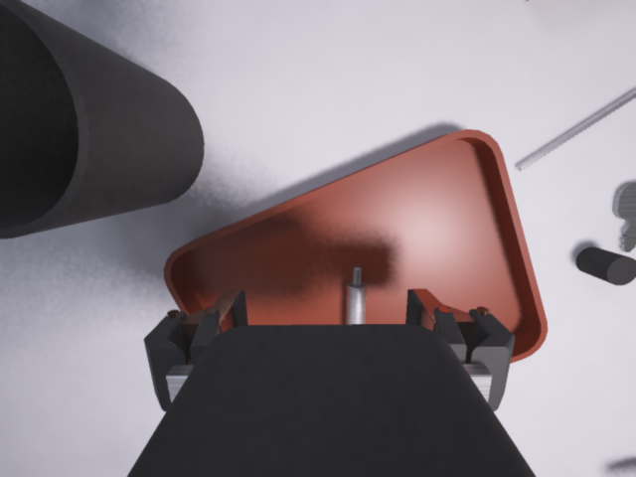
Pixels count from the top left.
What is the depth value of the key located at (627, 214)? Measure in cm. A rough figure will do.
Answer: Roughly 17 cm
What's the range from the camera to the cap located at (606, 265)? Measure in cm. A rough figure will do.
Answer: Roughly 16 cm
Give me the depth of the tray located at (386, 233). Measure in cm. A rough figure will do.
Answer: Roughly 18 cm
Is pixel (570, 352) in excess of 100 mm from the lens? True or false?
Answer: True
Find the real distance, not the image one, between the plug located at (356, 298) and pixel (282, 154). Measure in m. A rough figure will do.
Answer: Roughly 0.09 m
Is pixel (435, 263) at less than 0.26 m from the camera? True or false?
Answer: True
